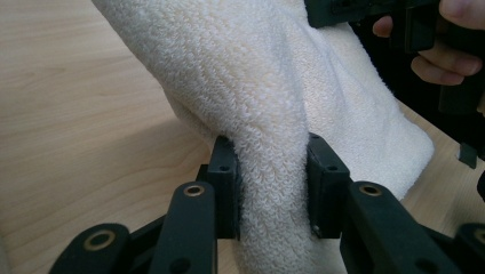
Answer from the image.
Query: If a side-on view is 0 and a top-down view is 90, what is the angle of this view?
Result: About 48°
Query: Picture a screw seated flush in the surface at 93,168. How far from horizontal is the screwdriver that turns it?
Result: About 90°
